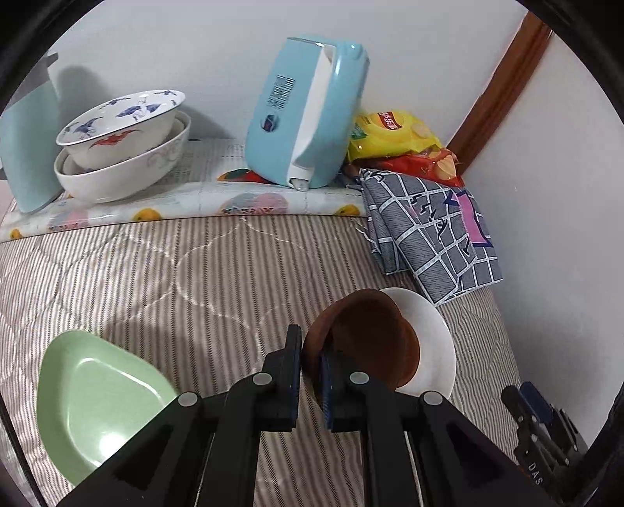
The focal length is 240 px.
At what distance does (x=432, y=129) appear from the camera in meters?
0.434

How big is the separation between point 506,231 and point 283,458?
0.591 m

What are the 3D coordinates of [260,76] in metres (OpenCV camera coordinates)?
(-0.075, -0.302, 0.276)

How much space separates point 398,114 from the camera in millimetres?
338

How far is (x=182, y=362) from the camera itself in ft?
0.569

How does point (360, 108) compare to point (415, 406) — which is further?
point (360, 108)

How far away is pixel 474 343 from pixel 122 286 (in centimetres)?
44.9

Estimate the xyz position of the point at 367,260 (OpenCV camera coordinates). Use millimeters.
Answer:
(74, -13, 294)

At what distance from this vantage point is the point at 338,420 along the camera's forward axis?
6.3 centimetres

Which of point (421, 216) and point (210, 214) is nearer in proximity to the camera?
point (210, 214)

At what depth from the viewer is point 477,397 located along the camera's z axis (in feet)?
0.768

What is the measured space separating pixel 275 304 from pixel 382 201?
0.170m

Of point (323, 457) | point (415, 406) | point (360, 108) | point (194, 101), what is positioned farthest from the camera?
point (360, 108)

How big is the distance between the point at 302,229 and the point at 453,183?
10.24 inches

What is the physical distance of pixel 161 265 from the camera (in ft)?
0.695

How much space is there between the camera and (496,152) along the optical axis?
0.385m

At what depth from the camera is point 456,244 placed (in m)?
0.320
